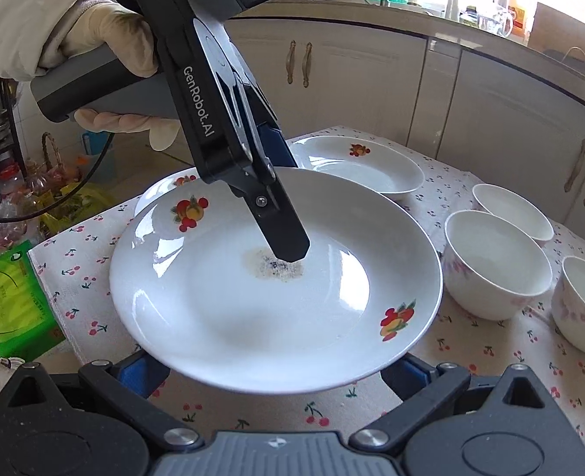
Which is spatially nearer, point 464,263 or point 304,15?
point 464,263

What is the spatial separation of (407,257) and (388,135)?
0.736 m

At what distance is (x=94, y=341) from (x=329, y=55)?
0.881m

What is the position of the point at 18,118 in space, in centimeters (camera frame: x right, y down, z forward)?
(-132.8, -63.6, 108.5)

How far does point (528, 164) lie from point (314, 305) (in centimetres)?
72.9

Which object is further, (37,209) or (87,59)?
(37,209)

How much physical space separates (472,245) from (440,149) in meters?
0.551

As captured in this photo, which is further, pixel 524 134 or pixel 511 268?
pixel 524 134

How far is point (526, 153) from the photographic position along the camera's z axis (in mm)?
589

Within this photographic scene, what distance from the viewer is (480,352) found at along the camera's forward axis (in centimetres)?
20.7

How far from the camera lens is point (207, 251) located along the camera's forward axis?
177mm

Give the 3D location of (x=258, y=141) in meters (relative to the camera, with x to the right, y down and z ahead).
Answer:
(-0.015, -0.043, 0.140)

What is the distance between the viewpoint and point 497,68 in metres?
0.548

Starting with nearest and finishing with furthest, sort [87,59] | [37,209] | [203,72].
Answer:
[203,72]
[87,59]
[37,209]

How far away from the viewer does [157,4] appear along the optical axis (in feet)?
0.373

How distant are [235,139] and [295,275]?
0.277 feet

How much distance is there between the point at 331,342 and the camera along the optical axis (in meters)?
0.136

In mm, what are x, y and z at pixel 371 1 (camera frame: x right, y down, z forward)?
(313, -919, 977)

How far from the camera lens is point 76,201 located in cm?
104.8

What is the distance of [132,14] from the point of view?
137 mm

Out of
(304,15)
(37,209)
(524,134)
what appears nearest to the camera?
(524,134)

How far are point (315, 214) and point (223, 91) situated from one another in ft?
0.359

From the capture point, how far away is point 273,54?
90.5cm
